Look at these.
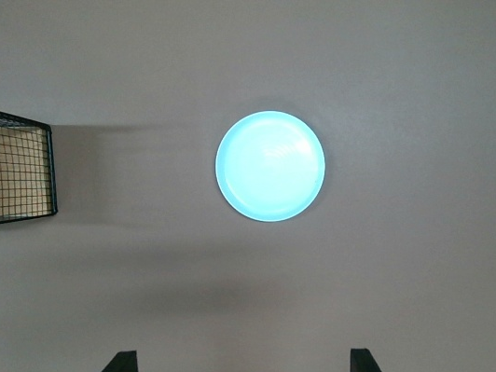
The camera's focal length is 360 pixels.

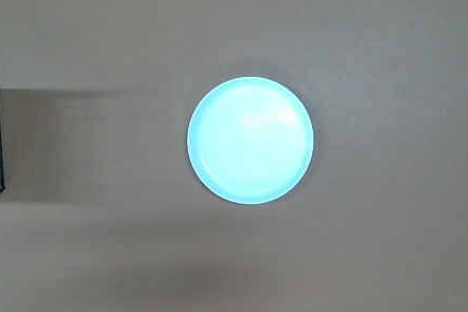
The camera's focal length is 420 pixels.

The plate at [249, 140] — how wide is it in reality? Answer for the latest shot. About 18.7 cm, judging by the image.
